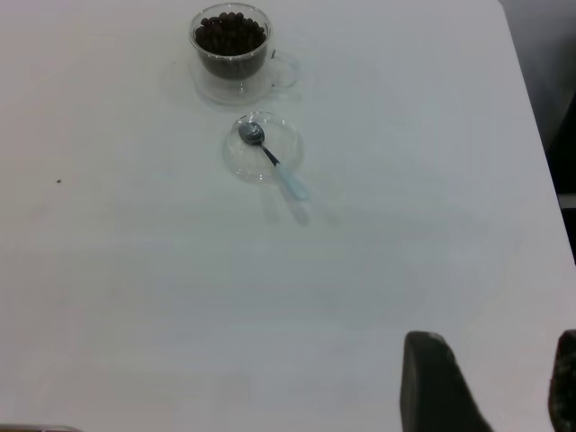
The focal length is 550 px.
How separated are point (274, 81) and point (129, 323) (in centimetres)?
32.5

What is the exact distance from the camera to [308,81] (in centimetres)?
64.3

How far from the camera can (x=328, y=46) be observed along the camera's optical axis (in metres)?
0.674

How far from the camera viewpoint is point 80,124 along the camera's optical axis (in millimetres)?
604

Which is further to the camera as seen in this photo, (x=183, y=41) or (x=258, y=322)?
(x=183, y=41)

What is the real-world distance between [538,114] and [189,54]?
0.754 m

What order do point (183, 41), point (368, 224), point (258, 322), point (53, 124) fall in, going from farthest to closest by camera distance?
point (183, 41), point (53, 124), point (368, 224), point (258, 322)

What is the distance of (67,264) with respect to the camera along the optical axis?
51.5cm

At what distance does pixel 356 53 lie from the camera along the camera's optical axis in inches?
26.31

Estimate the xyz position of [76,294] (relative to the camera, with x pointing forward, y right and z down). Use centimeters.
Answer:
(49.9, -18.8, 6.6)

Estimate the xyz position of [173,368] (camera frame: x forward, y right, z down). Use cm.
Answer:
(46.5, -9.3, 12.4)

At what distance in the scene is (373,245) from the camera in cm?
53.0

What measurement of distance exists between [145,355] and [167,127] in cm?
25.6

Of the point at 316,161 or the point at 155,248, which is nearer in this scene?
the point at 155,248

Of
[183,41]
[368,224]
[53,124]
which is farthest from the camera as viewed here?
[183,41]

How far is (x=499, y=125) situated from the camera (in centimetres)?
61.1

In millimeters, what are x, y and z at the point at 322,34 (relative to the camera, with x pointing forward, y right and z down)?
(685, 48, -233)

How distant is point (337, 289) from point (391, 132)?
0.659 ft

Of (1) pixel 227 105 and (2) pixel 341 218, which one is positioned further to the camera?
(1) pixel 227 105

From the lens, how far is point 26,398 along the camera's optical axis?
0.451m

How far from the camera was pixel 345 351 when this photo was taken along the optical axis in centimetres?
47.5

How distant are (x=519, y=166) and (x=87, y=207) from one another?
0.447 metres

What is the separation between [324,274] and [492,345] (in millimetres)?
158
